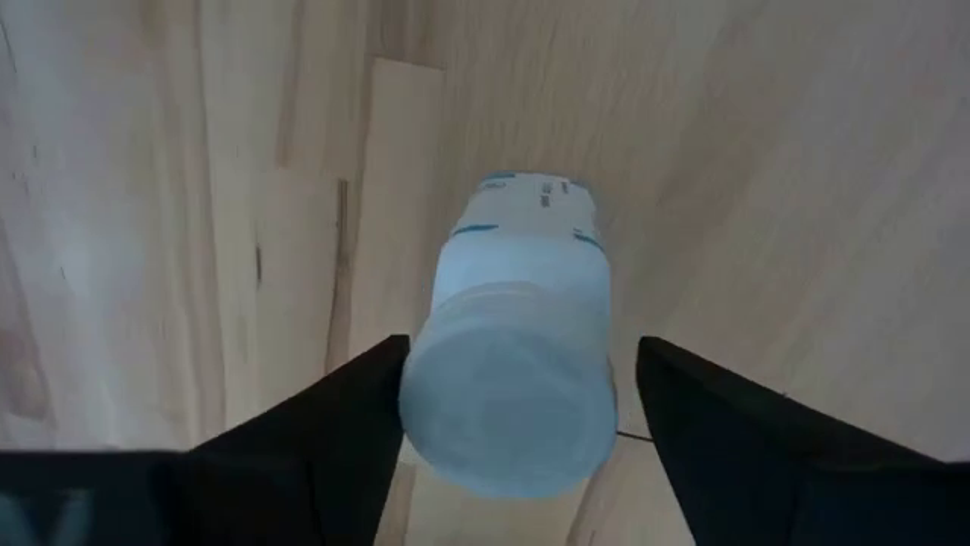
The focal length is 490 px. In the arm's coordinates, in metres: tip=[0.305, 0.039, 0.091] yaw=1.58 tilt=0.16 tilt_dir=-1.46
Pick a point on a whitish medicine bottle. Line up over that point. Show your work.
Whitish medicine bottle: pixel (516, 364)
Spot straight below the gripper: (534, 362)
Offset right in the picture: about -0.002 m
Offset up in the picture: about 0.011 m
Picture right, in the arm's axes = (cos(yaw), sin(yaw)) = (cos(1.58), sin(1.58)) = (-0.009, 1.000)
Picture up, in the arm's axes = (-sin(yaw), cos(yaw)) = (-1.000, -0.009)
Move = offset right * picture right + offset up * picture up = -0.002 * (-0.009, 1.000) + 0.011 * (-1.000, -0.009) = (-0.011, -0.002) m
Target = tip + move = (0.305, 0.039) + (-0.011, -0.002) = (0.294, 0.037) m
Distance to move = sqrt((-0.011)^2 + (-0.002)^2) = 0.011 m
Lined up before moving (within 0.02 m)? 0.011 < 0.02, so yes
